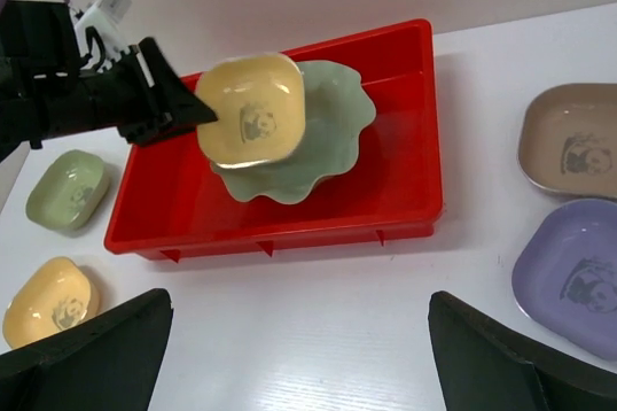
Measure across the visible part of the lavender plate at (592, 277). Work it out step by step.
True size ≈ 15.0 cm
Opposite edges: (591, 200), (591, 353)
Apparent size = 353 - 200 = 153 px
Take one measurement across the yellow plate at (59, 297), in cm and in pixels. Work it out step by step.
True size ≈ 13.9 cm
Opposite edges: (3, 322), (89, 280)
Apparent size = √((89 - 3)² + (322 - 280)²) = 96 px
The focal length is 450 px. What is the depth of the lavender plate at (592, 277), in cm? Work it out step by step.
Distance = focal length × true size / apparent size = 450 × 15.0 / 153 = 44.1 cm
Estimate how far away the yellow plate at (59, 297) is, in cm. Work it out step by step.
Distance = focal length × true size / apparent size = 450 × 13.9 / 96 = 65.2 cm
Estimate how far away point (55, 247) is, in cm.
73.9
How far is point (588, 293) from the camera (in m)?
0.44
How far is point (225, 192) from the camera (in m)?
0.66
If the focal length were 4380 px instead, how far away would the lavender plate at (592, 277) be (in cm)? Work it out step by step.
Distance = focal length × true size / apparent size = 4380 × 15.0 / 153 = 429.4 cm
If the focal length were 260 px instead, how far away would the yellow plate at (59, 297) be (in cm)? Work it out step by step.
Distance = focal length × true size / apparent size = 260 × 13.9 / 96 = 37.6 cm
